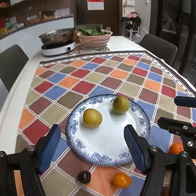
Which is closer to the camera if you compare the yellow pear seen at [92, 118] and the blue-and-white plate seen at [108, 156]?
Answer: The blue-and-white plate.
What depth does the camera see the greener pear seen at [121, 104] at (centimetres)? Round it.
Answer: 29 cm.
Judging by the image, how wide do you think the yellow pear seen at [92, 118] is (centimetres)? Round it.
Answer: 5 cm.
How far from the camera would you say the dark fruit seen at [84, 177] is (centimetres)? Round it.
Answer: 18 cm.
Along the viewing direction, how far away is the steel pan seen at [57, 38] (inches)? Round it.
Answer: 24 in.
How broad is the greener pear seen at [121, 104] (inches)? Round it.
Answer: 2 in.
